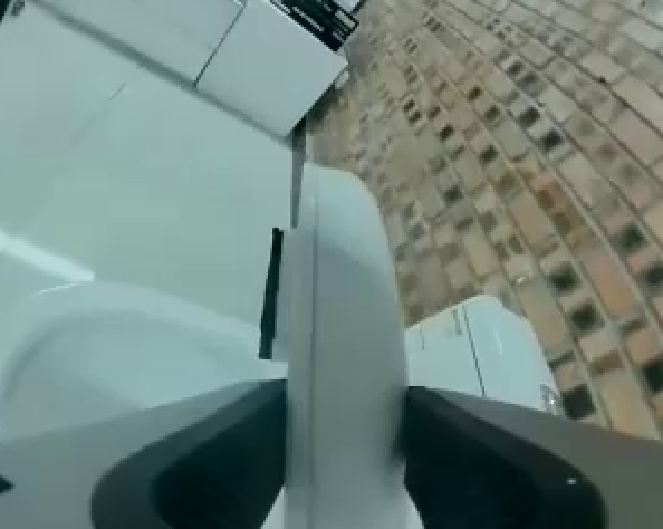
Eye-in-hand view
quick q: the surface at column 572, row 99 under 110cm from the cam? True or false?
True
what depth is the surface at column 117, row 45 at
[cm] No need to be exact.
110
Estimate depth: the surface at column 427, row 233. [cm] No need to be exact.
78
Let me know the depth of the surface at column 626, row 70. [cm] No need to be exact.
45
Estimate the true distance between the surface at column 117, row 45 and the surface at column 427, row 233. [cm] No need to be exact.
144
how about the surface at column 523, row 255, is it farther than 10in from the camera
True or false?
True
